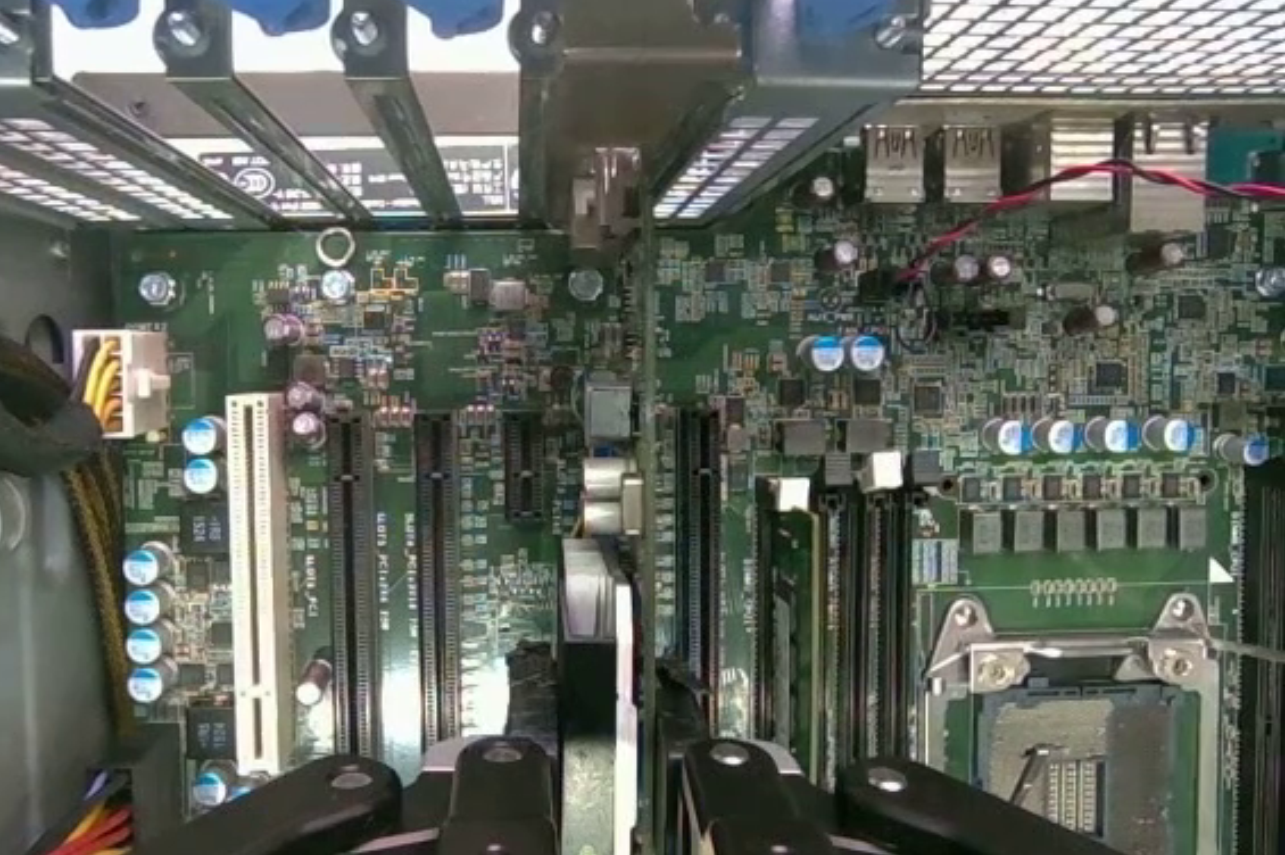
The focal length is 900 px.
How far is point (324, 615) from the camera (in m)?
0.212
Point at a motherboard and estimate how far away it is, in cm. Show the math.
Position in the image: (947, 530)
Edges: (125, 451), (1251, 541)
Apparent span = √((1251 - 125)² + (541 - 451)²) = 1130 px
True span ≈ 27.7 cm
Distance from the camera = focal length · true span / apparent span = 900 · 27.7 / 1130 = 22.1 cm
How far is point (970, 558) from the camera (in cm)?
21.9
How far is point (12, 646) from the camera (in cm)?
17.8
